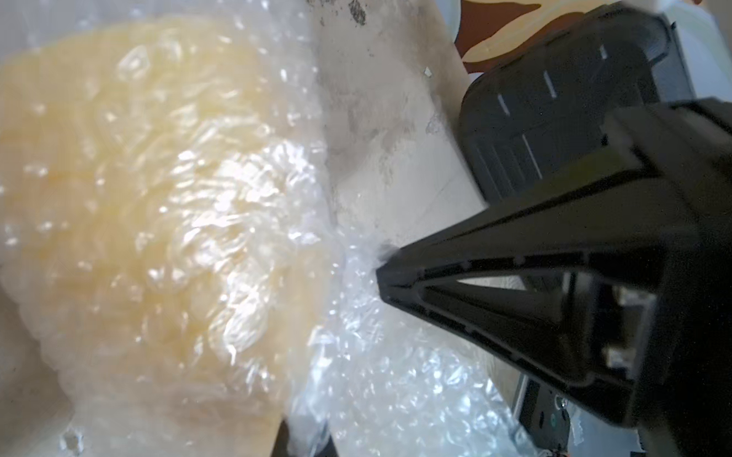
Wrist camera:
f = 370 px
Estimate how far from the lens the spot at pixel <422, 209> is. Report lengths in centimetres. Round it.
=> About 30 centimetres
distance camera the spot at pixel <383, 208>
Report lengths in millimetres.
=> About 267 millimetres
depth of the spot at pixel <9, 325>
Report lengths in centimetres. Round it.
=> About 10 centimetres
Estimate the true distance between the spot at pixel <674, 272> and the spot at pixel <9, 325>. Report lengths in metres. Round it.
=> About 0.18 metres
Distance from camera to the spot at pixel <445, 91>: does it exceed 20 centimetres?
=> Yes
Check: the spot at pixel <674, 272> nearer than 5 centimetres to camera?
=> No
